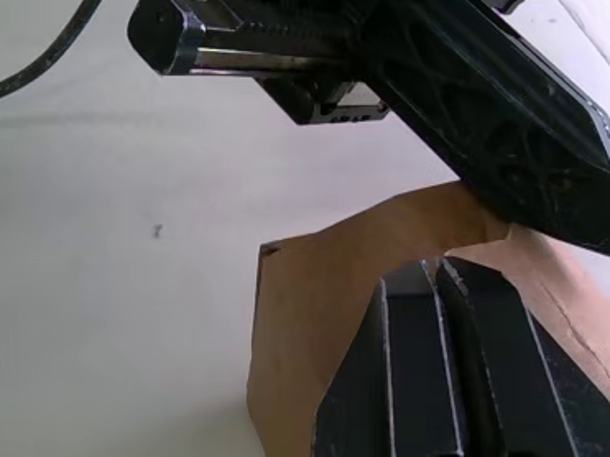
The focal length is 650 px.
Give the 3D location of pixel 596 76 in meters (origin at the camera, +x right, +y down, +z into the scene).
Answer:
(0.143, -0.075, 0.309)

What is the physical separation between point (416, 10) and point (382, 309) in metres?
0.077

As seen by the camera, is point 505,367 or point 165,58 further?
point 165,58

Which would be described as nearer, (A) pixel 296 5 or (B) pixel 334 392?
(B) pixel 334 392

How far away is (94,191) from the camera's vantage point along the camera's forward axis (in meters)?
0.225

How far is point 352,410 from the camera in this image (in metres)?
0.065

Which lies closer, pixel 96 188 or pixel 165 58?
pixel 165 58

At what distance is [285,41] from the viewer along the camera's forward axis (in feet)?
0.422

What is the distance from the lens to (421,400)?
0.209 ft

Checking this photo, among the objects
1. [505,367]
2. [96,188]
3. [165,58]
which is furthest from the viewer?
[96,188]

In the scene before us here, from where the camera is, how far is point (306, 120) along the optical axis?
0.500ft

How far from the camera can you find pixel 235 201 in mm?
229

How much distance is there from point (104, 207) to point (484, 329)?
0.571 feet

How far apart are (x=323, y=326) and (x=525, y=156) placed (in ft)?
0.165

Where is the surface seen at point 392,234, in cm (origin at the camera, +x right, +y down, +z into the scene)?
(1.7, 0.1, 12.2)

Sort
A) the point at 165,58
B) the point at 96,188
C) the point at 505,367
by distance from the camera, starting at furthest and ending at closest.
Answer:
1. the point at 96,188
2. the point at 165,58
3. the point at 505,367

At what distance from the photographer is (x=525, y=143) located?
121 millimetres

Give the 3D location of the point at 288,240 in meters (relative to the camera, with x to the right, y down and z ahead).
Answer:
(-0.003, 0.003, 0.133)

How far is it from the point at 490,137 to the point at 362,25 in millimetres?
38

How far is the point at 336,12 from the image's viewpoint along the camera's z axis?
0.143 m

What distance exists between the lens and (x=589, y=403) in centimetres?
6.3

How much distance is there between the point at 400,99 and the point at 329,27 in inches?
0.83
